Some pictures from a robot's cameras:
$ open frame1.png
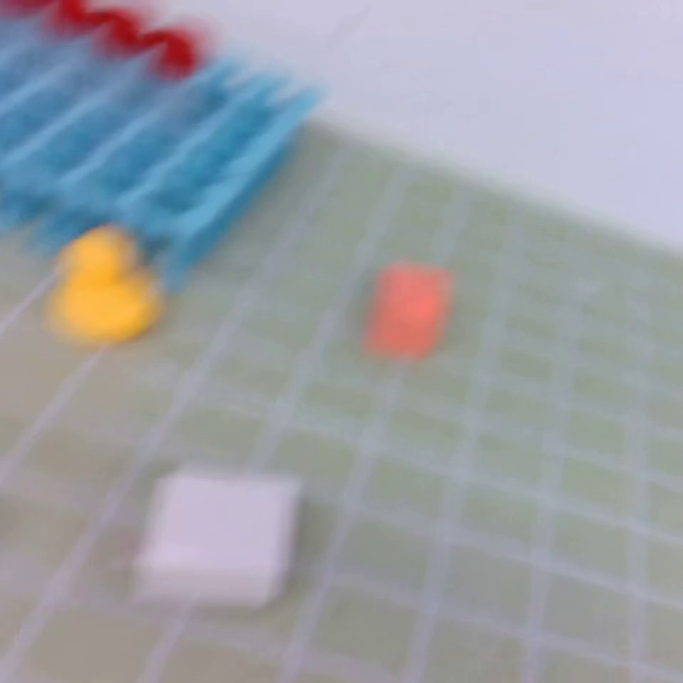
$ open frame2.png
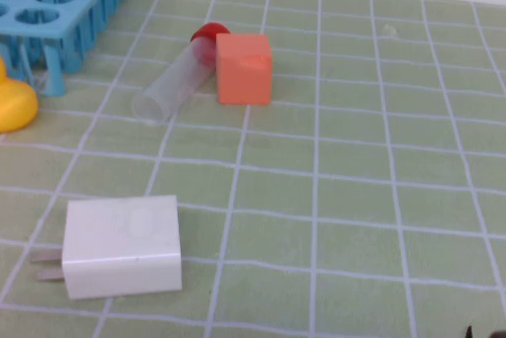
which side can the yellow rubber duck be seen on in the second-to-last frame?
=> left
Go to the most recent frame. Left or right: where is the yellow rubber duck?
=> left
